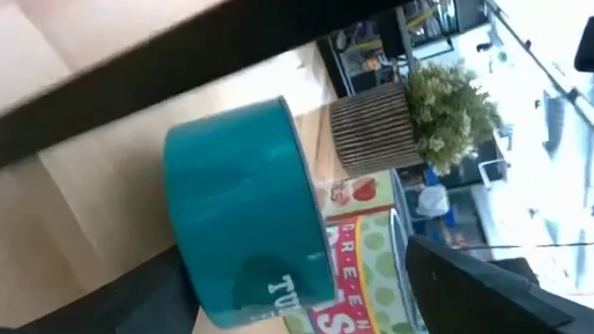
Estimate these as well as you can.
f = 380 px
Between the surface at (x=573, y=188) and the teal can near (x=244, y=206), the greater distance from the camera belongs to the surface at (x=573, y=188).
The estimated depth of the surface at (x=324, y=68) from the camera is 63.2 cm.
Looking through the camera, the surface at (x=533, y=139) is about 434.1 cm away.
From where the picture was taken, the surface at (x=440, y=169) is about 56.9 cm away.
